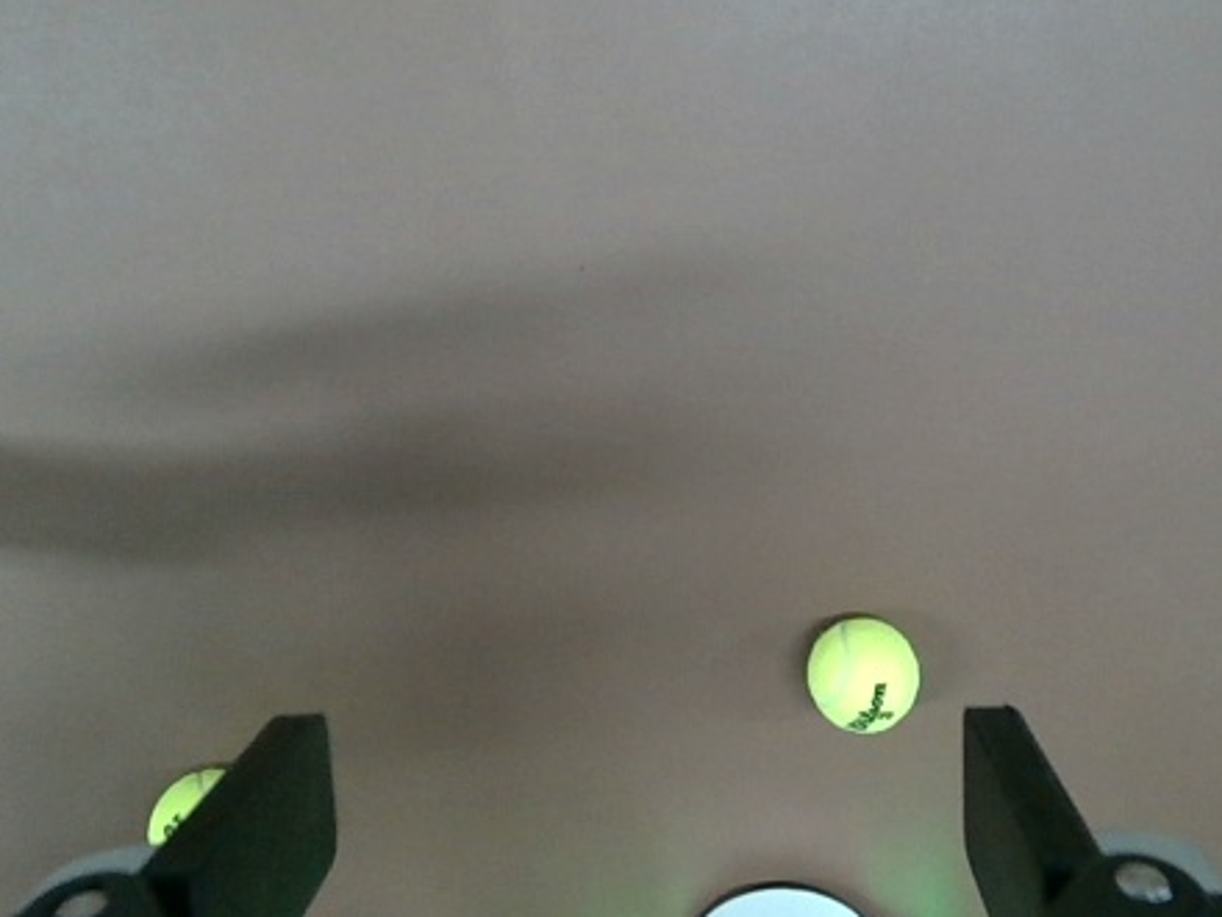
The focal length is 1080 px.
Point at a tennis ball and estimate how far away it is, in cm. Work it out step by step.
Pixel: (865, 662)
Edges: (863, 618), (863, 732)
Size in pixels = 732 - 618 = 114 px
Real size: about 6.6 cm
Distance = focal length * real size / size in pixels = 1080 * 6.6 / 114 = 62.5 cm
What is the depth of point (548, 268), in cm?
63.9
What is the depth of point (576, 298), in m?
0.643
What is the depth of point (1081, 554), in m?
0.672
